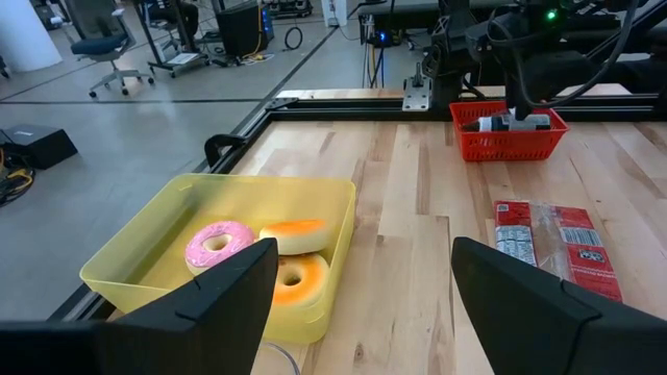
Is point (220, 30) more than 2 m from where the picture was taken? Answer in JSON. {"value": true}
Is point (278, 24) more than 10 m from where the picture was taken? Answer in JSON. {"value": false}
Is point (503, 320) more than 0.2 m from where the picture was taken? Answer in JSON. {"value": false}
